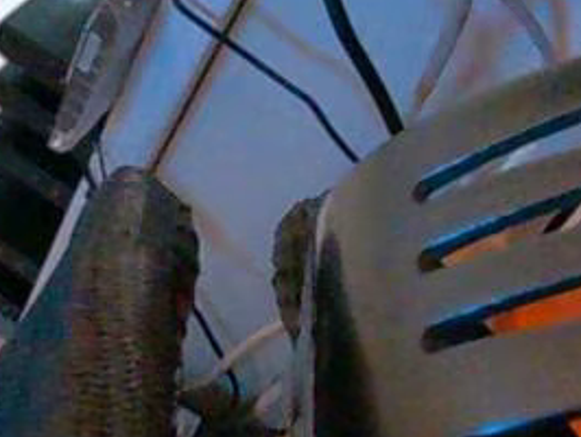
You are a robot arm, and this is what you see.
measured distance the surface at (499, 31) to the surface at (265, 108): 13.3 centimeters
the surface at (110, 90) distance from viewpoint: 48.7 centimeters
estimated depth of the surface at (407, 9): 40.5 centimeters
point-to-point distance the surface at (407, 9)–the surface at (429, 219): 34.7 centimeters
